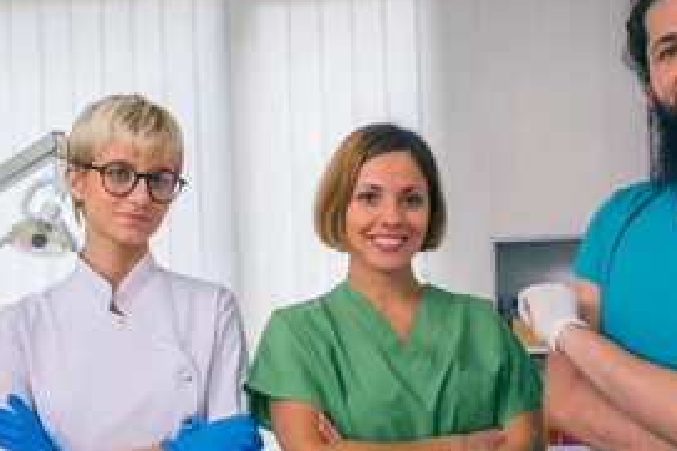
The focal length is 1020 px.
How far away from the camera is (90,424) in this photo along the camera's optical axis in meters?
1.53

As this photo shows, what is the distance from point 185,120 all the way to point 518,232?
1223mm

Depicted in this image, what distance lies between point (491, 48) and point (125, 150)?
2.17 meters

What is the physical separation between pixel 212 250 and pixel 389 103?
2.61 ft

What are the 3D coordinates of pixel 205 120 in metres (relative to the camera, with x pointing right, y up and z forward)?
(-0.46, 0.36, 3.61)

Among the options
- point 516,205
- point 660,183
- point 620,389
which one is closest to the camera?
point 620,389

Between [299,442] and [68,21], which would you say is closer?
[299,442]

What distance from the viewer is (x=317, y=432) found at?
1446mm

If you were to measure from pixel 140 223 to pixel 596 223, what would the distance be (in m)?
0.68

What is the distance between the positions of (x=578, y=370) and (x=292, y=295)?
2.30 meters

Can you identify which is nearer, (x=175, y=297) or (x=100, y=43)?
(x=175, y=297)

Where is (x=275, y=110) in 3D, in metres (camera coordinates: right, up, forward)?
(-0.22, 0.39, 3.59)

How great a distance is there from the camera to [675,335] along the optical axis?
1.27m

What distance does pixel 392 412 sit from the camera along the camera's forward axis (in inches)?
58.2

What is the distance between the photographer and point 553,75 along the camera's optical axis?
3.47 m

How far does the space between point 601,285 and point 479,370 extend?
0.76 feet

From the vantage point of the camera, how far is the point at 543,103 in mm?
3470

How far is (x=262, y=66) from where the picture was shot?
361 cm

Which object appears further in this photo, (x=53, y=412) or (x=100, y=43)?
(x=100, y=43)

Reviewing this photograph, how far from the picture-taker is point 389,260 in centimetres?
155

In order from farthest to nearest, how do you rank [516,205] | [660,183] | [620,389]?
[516,205] > [660,183] > [620,389]

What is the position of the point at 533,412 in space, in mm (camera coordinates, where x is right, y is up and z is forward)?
(298, -285, 1524)

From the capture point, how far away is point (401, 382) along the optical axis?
1.50 m
